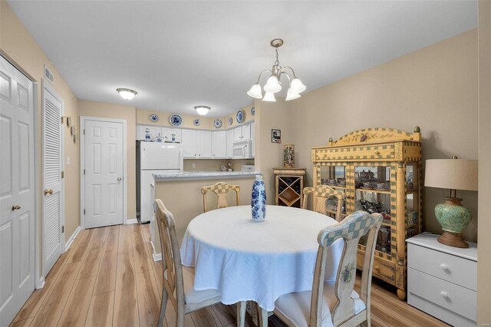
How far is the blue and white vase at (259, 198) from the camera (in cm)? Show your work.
Opposite edges: (258, 175), (258, 221)
Real size ≈ 36.7 cm
Apparent size = 221 − 175 = 46 px
Focal length ≈ 220 px
Depth = focal length × real size / apparent size = 220 × 36.7 / 46 = 175.5 cm
